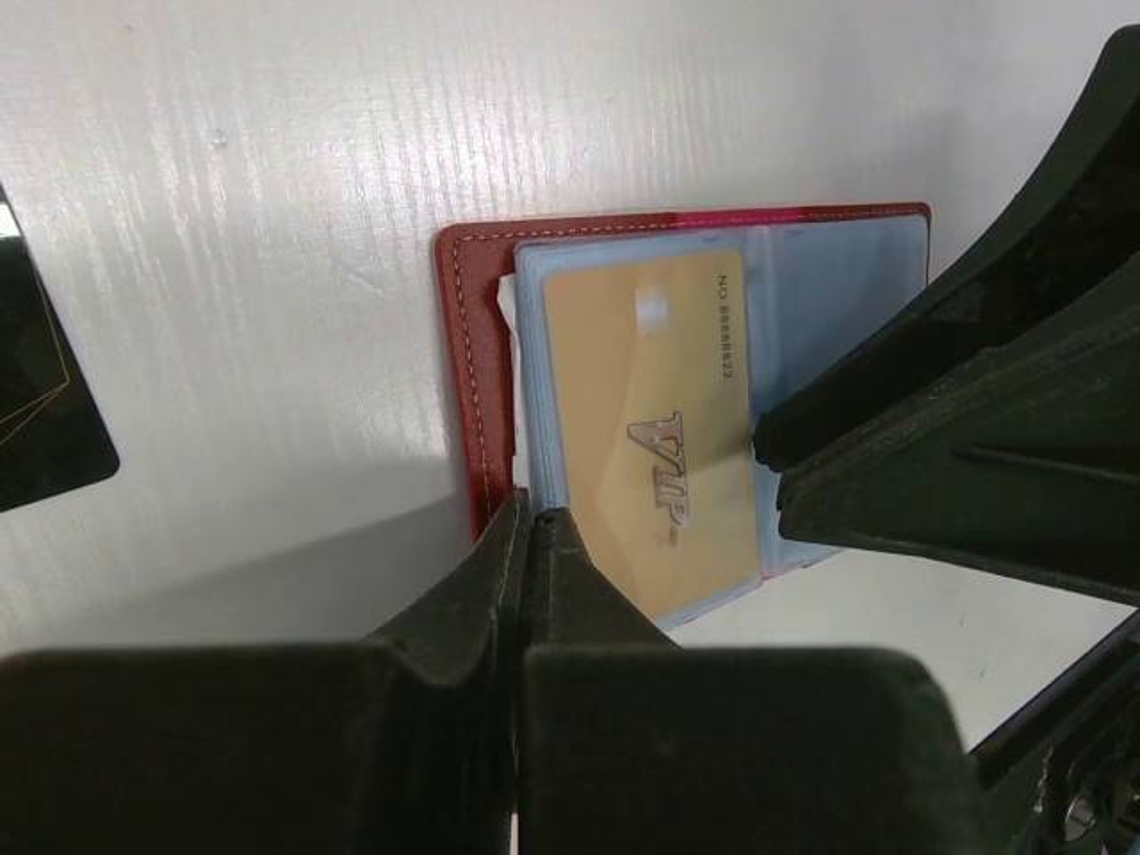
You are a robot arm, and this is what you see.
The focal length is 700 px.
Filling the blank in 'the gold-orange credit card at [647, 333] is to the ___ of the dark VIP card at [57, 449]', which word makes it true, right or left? Right
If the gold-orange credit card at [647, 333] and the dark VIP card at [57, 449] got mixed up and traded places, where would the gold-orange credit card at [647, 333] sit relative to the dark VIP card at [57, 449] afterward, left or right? Left
